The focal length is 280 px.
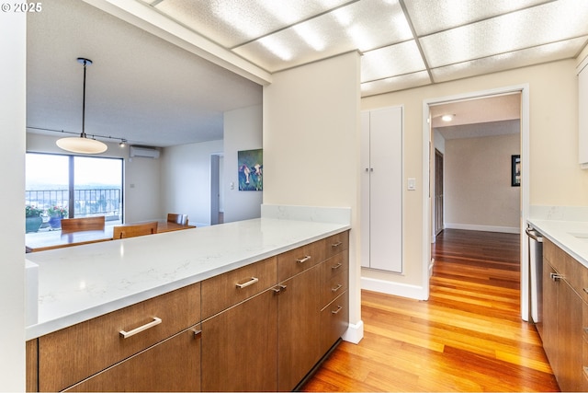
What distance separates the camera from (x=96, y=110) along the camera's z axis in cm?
400

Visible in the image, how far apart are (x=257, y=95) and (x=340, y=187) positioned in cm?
164

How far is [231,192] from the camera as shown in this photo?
12.1ft

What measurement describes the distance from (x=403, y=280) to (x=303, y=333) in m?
1.82

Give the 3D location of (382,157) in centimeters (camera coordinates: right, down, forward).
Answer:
(96, -42, 308)

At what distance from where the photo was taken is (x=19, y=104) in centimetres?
57

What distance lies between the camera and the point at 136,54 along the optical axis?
7.29 ft

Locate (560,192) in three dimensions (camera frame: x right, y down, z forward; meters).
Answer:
(2.16, -0.03, 2.30)

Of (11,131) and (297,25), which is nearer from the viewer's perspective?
(11,131)

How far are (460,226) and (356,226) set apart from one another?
6.39 m

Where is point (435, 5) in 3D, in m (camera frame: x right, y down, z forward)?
(0.80, -1.08, 1.61)

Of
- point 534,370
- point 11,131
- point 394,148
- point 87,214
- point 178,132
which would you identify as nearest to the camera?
point 11,131

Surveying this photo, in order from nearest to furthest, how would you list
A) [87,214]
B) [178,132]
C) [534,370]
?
[534,370], [178,132], [87,214]

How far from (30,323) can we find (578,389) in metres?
1.93

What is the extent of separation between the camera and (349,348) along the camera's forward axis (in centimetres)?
205

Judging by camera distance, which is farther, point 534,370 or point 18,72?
point 534,370

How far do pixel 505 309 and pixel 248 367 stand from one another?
103 inches

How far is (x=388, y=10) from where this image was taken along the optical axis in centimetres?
166

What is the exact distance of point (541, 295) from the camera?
6.57 feet

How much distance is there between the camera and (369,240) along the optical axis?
3.17 metres

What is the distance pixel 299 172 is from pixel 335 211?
0.47 m

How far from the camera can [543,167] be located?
235cm

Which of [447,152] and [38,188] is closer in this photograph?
[38,188]
